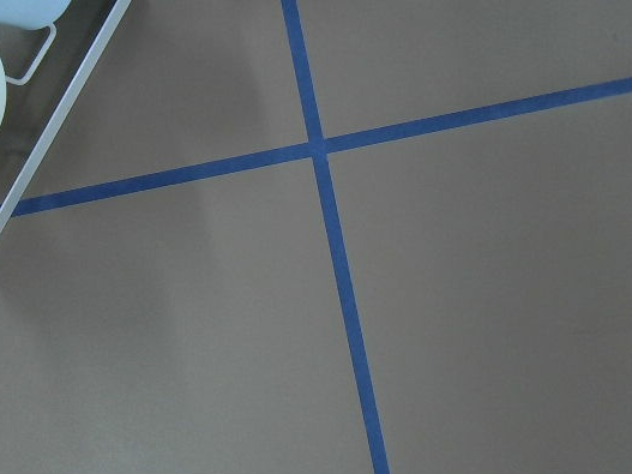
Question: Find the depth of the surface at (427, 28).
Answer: 365mm

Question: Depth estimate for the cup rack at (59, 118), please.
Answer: 365mm

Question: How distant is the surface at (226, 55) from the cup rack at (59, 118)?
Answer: 117mm

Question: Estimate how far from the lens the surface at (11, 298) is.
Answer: 371mm

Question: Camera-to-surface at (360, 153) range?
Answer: 368mm

